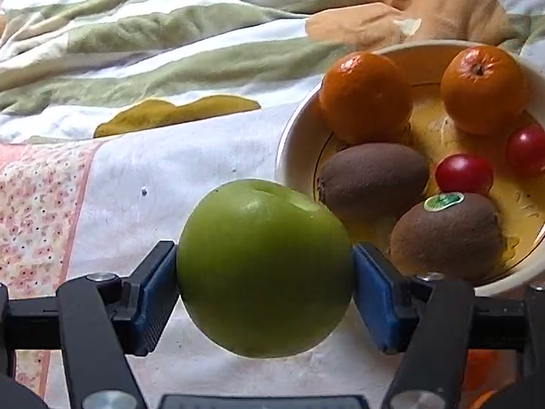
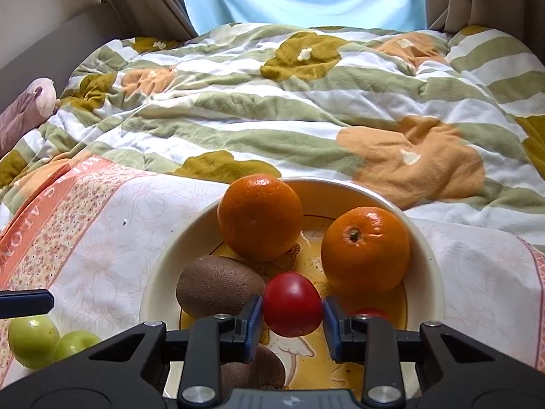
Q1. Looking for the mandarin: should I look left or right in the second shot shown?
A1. Right.

